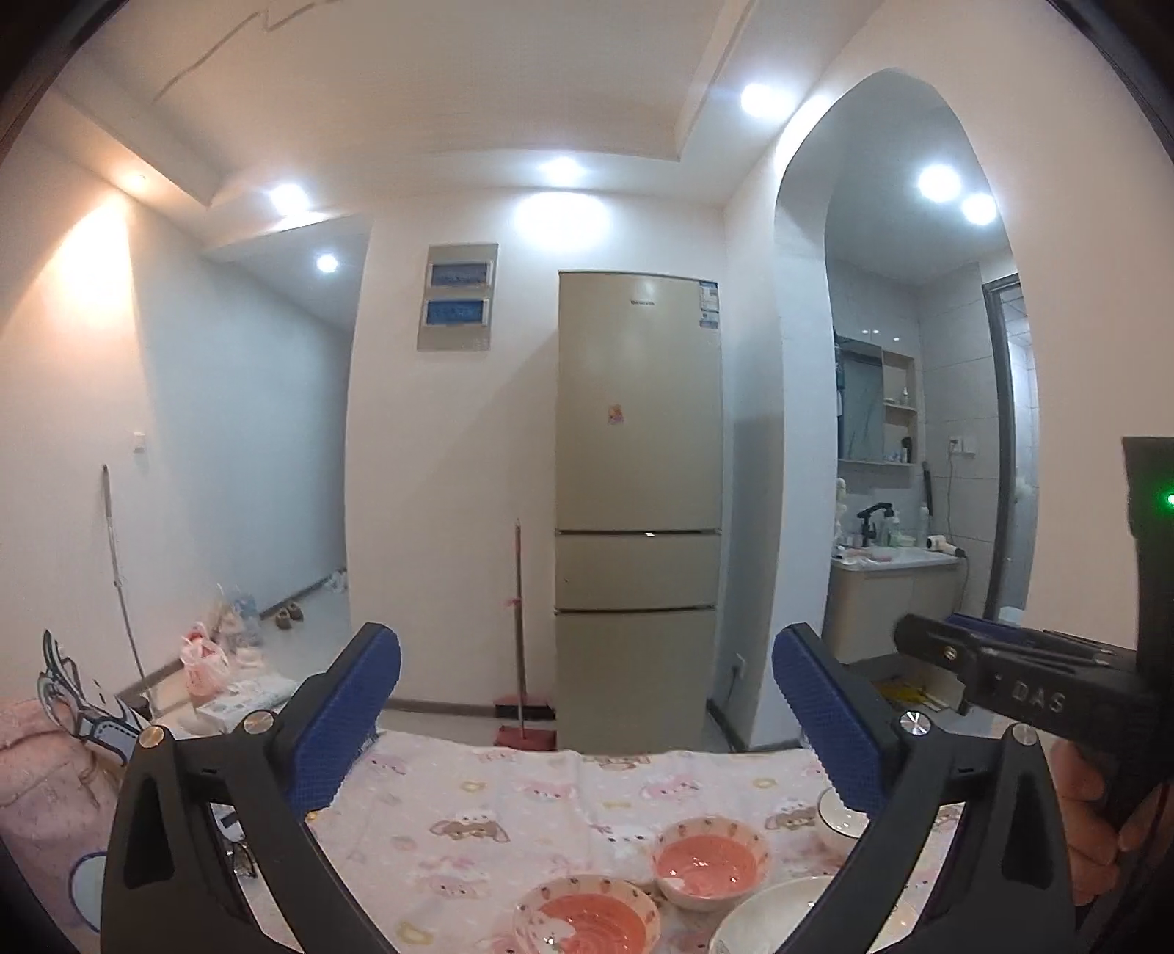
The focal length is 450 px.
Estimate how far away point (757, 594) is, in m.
1.610
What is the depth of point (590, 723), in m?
1.378
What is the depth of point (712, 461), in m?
1.359
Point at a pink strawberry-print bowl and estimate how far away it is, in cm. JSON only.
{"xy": [706, 862], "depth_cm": 35.1}
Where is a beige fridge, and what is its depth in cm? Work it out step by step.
Pixel: (637, 439)
Edge pixels: (556, 512), (720, 514)
Span in the image = sqrt((720 - 556)**2 + (514 - 512)**2) = 164 px
Actual span ~ 50.9 cm
Depth = focal length * actual span / span in the image = 450 * 50.9 / 164 = 139.7 cm
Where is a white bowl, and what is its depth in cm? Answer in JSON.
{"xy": [837, 839], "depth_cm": 31.4}
